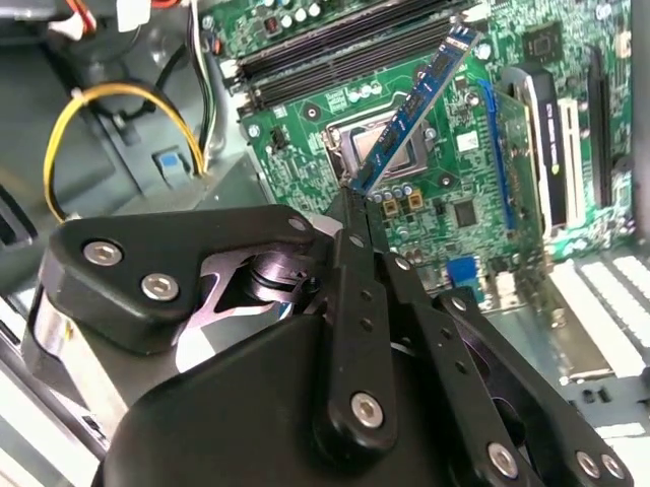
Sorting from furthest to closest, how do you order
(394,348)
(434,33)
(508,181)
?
(508,181)
(434,33)
(394,348)

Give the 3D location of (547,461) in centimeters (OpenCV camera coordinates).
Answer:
(4.7, 4.7, 8.4)

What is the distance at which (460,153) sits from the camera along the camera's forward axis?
0.278m

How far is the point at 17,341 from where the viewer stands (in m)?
0.192

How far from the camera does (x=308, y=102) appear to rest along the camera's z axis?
0.272 m

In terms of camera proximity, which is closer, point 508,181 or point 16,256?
point 16,256

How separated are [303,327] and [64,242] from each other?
48 millimetres

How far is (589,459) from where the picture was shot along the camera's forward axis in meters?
0.082

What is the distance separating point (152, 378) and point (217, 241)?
1.36 inches

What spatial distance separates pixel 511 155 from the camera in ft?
0.769

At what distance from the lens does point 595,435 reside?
9.1 cm

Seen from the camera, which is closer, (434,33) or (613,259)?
(434,33)

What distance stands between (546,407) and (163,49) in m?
0.296

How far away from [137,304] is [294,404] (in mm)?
32

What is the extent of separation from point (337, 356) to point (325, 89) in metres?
0.228

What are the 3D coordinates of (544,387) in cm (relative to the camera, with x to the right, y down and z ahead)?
(5.6, 3.7, 10.1)

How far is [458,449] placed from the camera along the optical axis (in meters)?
0.069

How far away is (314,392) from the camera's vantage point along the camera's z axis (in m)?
0.072

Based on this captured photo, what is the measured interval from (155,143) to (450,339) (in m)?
0.283

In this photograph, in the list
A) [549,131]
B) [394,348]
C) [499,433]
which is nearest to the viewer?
[499,433]

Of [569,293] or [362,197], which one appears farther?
[569,293]

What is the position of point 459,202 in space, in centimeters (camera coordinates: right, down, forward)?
(9.9, -2.8, 29.4)

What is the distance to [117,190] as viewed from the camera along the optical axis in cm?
30.4
